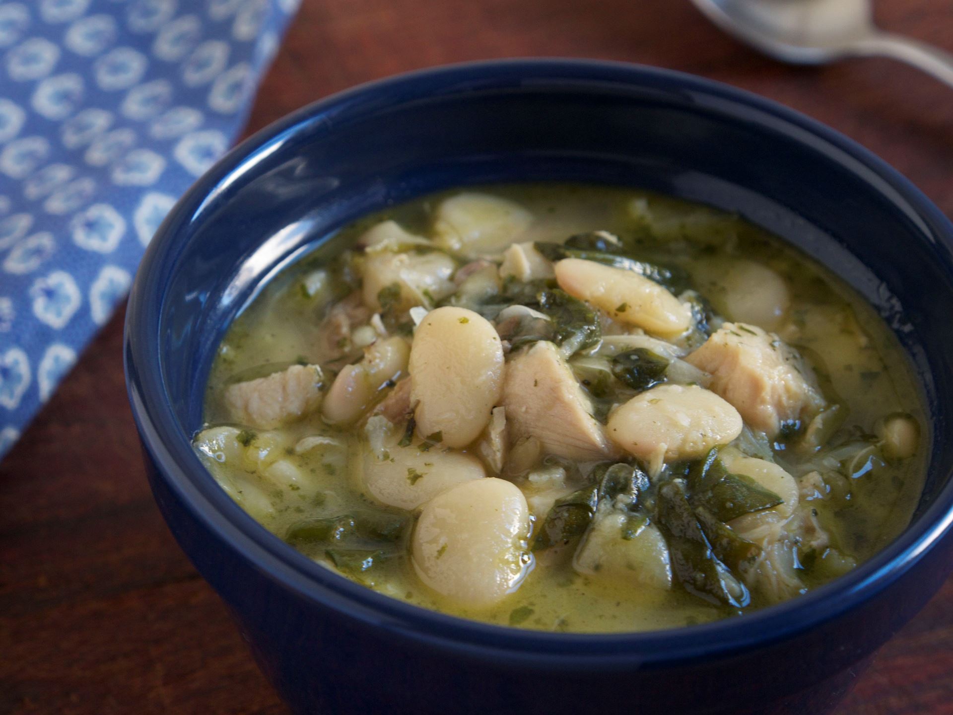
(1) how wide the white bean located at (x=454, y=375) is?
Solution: about 15 mm
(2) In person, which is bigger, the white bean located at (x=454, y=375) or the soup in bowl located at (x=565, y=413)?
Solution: the soup in bowl
